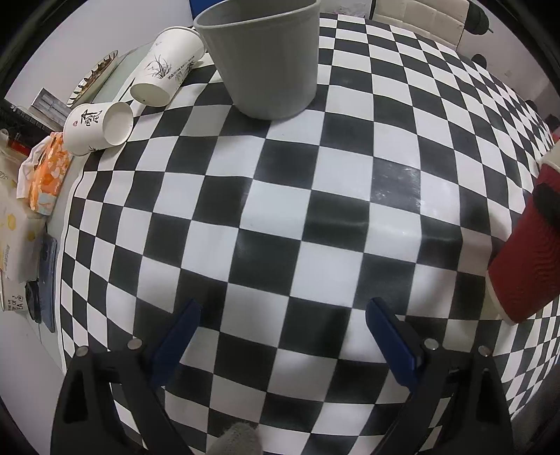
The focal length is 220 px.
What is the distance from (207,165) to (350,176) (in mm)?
121

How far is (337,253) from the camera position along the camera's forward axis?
150 millimetres

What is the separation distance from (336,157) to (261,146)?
63 mm

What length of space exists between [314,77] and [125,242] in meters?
0.230

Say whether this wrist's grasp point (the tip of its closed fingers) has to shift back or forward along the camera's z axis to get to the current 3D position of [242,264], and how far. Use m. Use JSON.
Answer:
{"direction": "forward", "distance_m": 0.025}

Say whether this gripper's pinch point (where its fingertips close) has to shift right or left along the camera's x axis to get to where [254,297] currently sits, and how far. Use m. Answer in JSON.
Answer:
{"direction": "left", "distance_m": 0.019}

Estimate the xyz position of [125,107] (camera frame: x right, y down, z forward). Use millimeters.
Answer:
(-189, -157, 171)

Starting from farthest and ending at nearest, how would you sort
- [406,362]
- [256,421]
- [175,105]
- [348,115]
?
[175,105], [348,115], [256,421], [406,362]

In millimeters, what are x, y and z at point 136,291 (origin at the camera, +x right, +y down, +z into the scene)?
(-135, 50, 163)

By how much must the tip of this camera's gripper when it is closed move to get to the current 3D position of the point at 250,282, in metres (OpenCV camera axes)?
(-0.023, -0.002, 0.023)

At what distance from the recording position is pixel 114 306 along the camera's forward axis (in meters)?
0.163

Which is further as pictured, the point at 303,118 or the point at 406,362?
the point at 303,118

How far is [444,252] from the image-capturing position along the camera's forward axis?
0.457 feet

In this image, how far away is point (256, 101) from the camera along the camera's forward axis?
0.486 ft

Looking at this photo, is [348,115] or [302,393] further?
[348,115]

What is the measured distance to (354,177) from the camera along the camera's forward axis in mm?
157

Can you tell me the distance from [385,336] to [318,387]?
84 millimetres

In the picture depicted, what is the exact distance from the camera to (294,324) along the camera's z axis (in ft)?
0.477

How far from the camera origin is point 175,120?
188mm

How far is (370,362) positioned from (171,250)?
0.601 ft

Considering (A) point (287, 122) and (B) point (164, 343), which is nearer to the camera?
(B) point (164, 343)

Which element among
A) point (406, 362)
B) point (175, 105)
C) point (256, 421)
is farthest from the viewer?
point (175, 105)

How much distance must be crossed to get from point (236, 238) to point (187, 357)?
0.111 m

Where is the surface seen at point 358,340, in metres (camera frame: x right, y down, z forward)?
(0.056, 0.076, 0.138)

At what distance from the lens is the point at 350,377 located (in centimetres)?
13.4

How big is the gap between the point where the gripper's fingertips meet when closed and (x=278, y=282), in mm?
21

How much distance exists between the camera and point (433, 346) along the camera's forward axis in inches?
2.48
